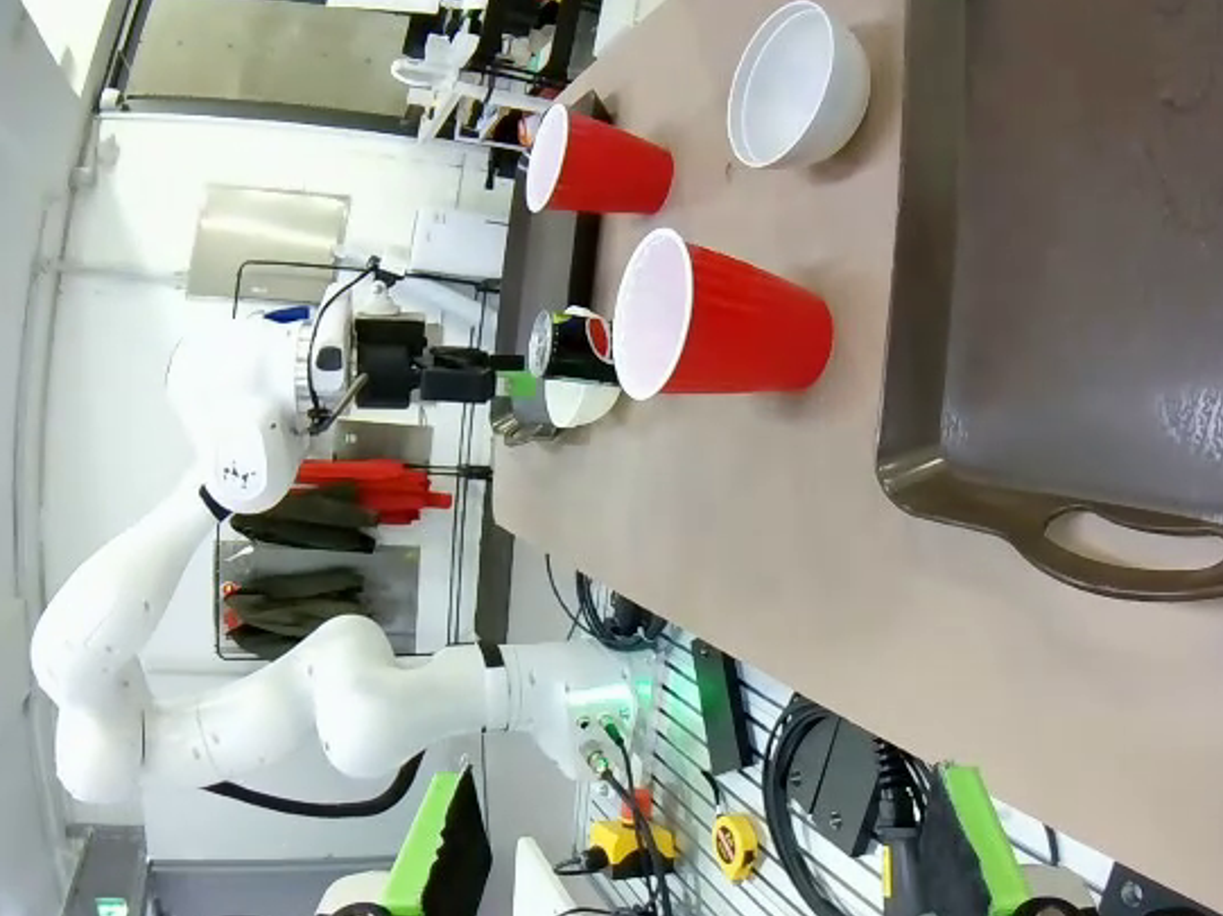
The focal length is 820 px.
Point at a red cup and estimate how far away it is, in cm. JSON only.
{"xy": [708, 322], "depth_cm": 41.5}
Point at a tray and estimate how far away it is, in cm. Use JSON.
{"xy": [1149, 277], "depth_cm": 28.0}
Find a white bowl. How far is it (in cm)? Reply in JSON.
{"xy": [787, 100], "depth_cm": 48.5}
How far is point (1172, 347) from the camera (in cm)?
27.4
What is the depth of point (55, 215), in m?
2.597
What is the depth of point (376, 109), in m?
3.593
